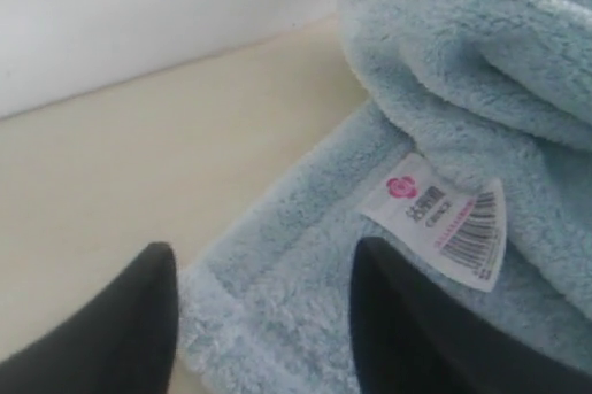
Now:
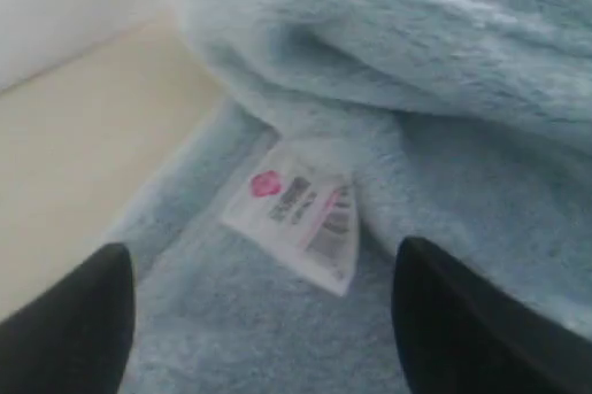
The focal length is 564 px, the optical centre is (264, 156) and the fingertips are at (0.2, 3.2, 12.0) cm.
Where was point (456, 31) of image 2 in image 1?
out of view
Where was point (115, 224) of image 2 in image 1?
[265, 197]
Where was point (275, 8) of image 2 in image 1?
[456, 22]
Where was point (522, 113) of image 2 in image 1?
out of view
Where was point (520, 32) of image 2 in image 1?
out of view
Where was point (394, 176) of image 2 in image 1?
[541, 193]
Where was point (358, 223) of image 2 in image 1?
[506, 230]
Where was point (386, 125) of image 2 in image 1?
[531, 149]
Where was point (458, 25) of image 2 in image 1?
out of view
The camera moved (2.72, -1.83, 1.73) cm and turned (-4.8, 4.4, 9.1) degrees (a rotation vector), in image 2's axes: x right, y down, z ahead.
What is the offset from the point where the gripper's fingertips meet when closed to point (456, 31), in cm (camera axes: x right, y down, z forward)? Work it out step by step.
Match in image 1: out of view, so can't triangulate
Estimated depth ≈ 11.7 cm
Right of the camera = (x - centre x) * depth / focal length = (456 - 264) * 11.7 / 564 = 4.0 cm
Down from the camera = (y - centre y) * depth / focal length = (31 - 156) * 11.7 / 564 = -2.6 cm
Offset = (right, down, depth) - fingertips = (4.0, -2.6, 11.7) - (0.2, 3.2, 12.0) = (3.8, -5.8, -0.3) cm
Between the fingers? no
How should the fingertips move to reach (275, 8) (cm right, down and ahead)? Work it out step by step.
Match in image 1: (456, 22)
Lens distortion: small
Without the rotation = (456, 22) rotated by (4.8, -4.4, -9.1) degrees = (386, -51)
Parallax in x = 386 - 275 = 111 px
Pixels from centre = 386 - 264 = 122 px
Depth = (focal length * move right - pixels from centre * move ahead) / parallax = (564 * 2.72 - 122 * 1.73) / 111 = (1534.08 - 211.06) / 111 = 1323.02 / 111 = 11.9 cm
Right of the camera = (x - centre x) * depth / focal length = (275 - 264) * 11.9 / 564 = 0.2 cm
Down from the camera = (y - centre y) * depth / focal length = (8 - 156) * 11.9 / 564 = -3.1 cm
Offset = (right, down, depth) - fingertips = (0.2, -3.1, 11.9) - (0.2, 3.2, 12.0) = (0.0, -6.3, -0.1) cm
Between the fingers? no
